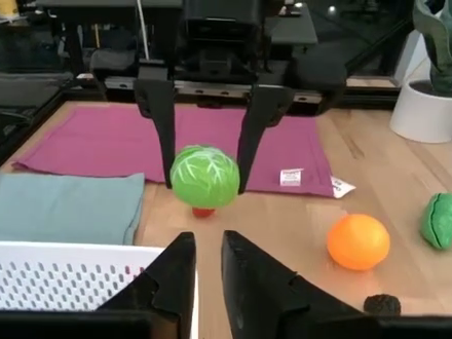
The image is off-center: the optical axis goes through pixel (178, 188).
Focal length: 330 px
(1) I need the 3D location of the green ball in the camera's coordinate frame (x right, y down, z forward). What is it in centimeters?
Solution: (1.7, -1.3, 22.2)
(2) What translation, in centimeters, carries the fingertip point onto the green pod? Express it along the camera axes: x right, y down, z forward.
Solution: (27.0, 1.2, 24.1)
